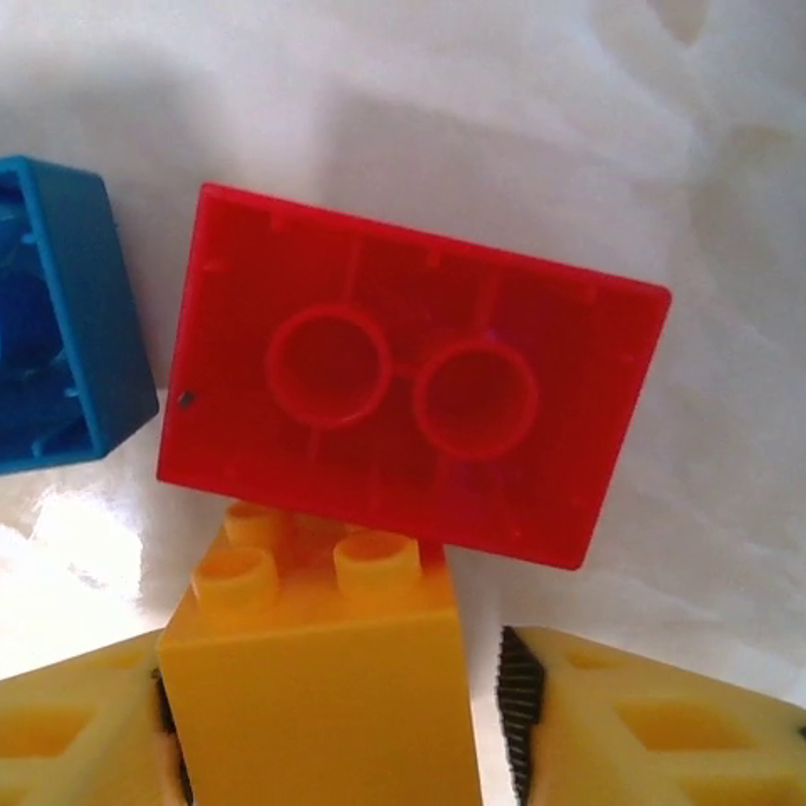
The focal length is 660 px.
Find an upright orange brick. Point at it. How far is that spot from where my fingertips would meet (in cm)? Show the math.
Where the fingertips would meet: pixel (355, 659), depth ≈ 9.3 cm
Upright orange brick: pixel (318, 739), depth ≈ 6.9 cm
Ahead = object depth - fingertip depth = 6.9 - 9.3 = -2.4 cm
Right of the fingertips ≈ -0.4 cm
Down from the fingertips ≈ -0.1 cm
Straight-line distance = √(ahead² + right² + down²) = √((-2.4)² + (-0.4)² + (-0.1)²) = 2.4 cm
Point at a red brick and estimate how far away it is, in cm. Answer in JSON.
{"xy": [410, 395], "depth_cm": 7.1}
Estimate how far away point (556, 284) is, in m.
0.066
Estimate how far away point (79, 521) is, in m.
0.099
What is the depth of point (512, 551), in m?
0.072
